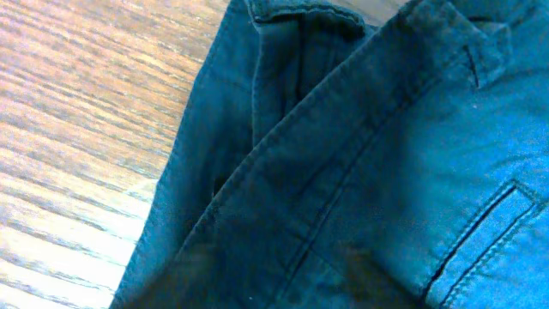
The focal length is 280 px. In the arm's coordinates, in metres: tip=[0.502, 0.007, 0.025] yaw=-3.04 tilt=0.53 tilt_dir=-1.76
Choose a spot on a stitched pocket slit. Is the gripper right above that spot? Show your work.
Stitched pocket slit: at (480, 232)
Going straight down, the gripper lands at: (263, 232)
Gap right in the image ≈ 0.111 m
Gap up in the image ≈ -0.003 m
Image right, in the arm's axes = (cos(yaw), sin(yaw)) = (cos(-3.04), sin(-3.04)) = (-0.995, -0.101)
Image up, in the arm's axes = (-sin(yaw), cos(yaw)) = (0.101, -0.995)
Move = gap right * image right + gap up * image up = 0.111 * (-0.995, -0.101) + (-0.003) * (0.101, -0.995) = (-0.111, -0.008) m
New position = tip + move = (0.502, 0.007) + (-0.111, -0.008) = (0.391, -0.001) m
Distance to move = sqrt((-0.111)^2 + (-0.008)^2) = 0.111 m
Lined up (within 0.02 m)? 0.111 >= 0.02, so no
